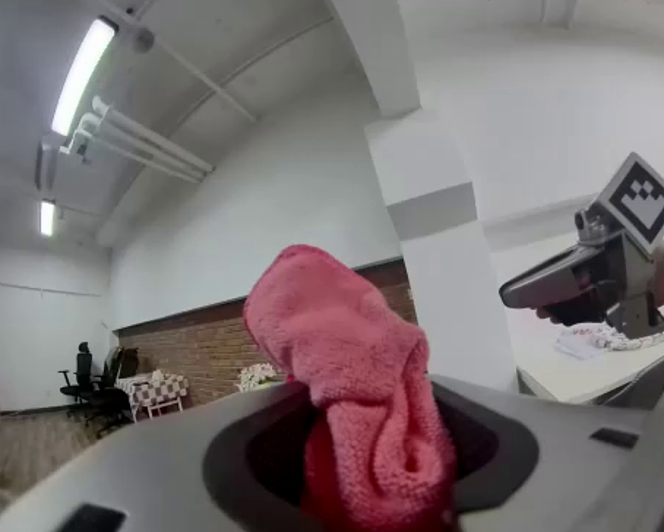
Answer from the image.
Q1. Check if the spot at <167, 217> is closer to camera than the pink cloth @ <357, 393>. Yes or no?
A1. No.

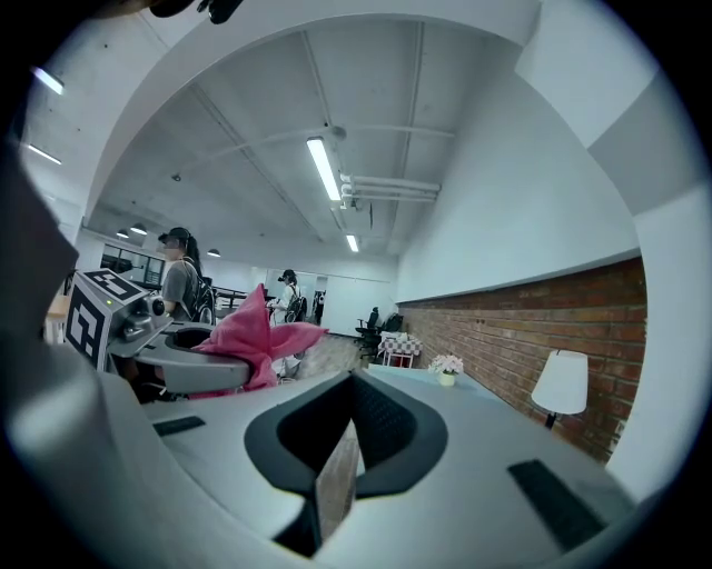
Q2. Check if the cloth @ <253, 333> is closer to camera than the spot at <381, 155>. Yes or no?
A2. Yes.

